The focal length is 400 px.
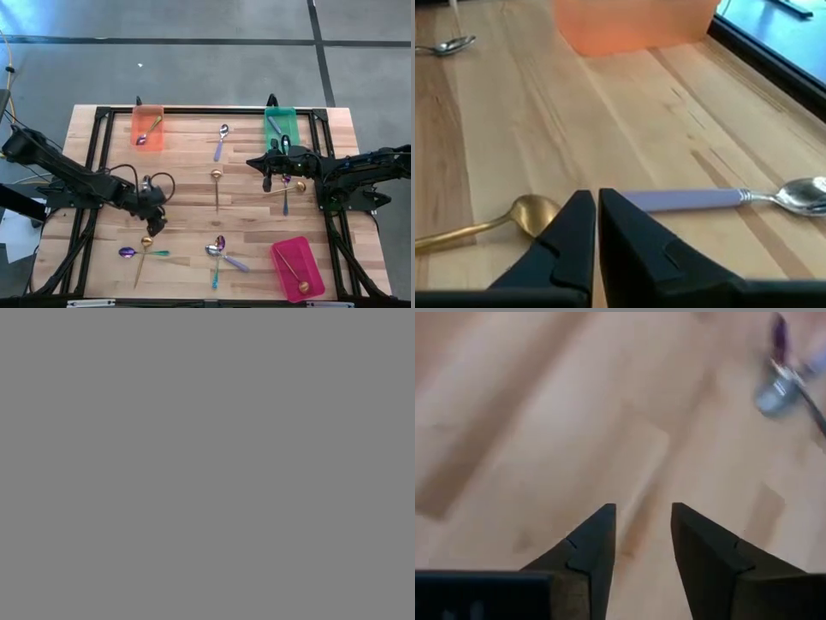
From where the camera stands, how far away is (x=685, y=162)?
0.334 meters

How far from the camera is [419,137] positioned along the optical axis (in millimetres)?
319

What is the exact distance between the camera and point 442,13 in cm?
52.0

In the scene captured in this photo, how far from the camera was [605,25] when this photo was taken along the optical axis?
436 millimetres

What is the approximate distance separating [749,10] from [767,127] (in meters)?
2.899

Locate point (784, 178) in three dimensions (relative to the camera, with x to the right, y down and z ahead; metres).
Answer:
(0.124, 0.019, 0.330)

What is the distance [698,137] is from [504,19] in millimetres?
326

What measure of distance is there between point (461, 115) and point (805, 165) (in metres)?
0.296

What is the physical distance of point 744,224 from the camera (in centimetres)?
29.0

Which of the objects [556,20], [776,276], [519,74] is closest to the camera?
[776,276]

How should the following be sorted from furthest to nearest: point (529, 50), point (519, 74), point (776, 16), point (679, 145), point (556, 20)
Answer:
point (776, 16)
point (556, 20)
point (529, 50)
point (519, 74)
point (679, 145)

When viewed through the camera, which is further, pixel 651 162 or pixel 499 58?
pixel 499 58

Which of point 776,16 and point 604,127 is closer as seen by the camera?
point 604,127

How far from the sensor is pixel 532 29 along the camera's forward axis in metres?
0.502

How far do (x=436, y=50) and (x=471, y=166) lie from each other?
0.679ft

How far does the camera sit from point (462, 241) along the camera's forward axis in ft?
0.813

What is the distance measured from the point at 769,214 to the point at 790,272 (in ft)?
0.151

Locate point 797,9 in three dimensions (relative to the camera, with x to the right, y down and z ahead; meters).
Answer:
(1.241, -1.038, 3.016)

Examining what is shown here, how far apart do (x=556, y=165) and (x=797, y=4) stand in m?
3.298

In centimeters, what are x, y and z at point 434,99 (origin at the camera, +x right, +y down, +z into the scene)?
(-18.2, -5.3, 36.4)

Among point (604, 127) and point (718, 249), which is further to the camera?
point (604, 127)

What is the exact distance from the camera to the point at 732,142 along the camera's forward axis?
14.14 inches

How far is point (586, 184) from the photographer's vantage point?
30.0 cm
